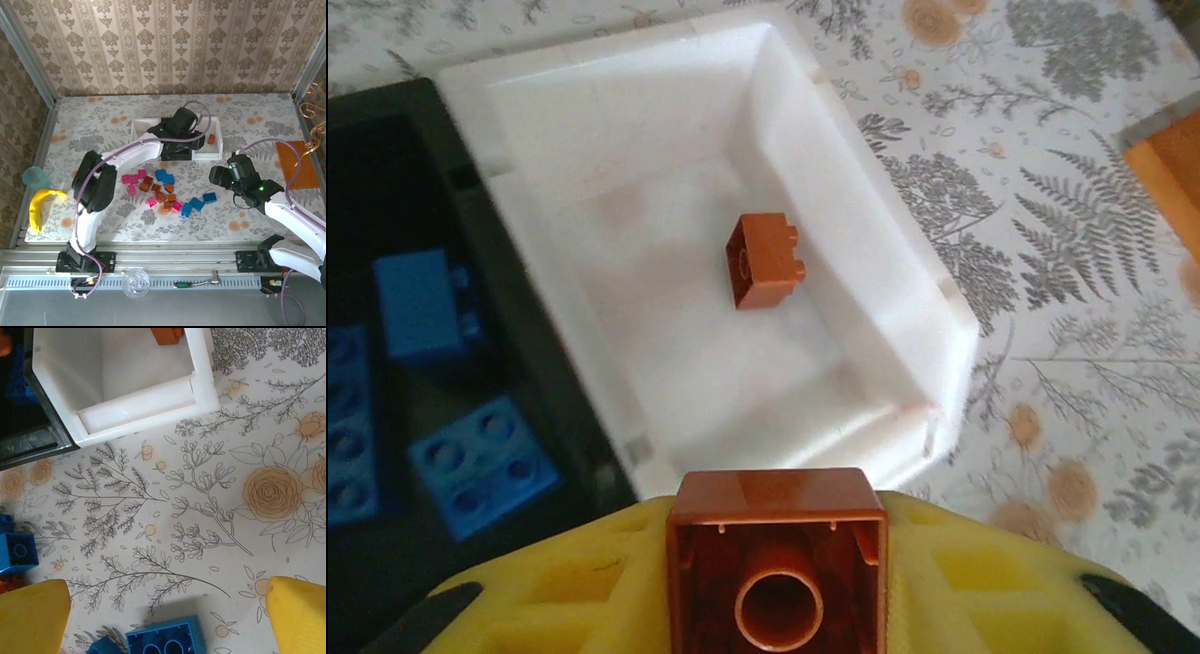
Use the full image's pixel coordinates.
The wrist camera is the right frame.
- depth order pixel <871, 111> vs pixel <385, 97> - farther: Pixel <871, 111>
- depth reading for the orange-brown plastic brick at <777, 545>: 7.9 centimeters
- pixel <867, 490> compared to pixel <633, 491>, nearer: Pixel <867, 490>
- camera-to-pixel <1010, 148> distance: 31.6 centimeters
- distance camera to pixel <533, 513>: 19.2 centimeters
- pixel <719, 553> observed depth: 8.1 centimeters
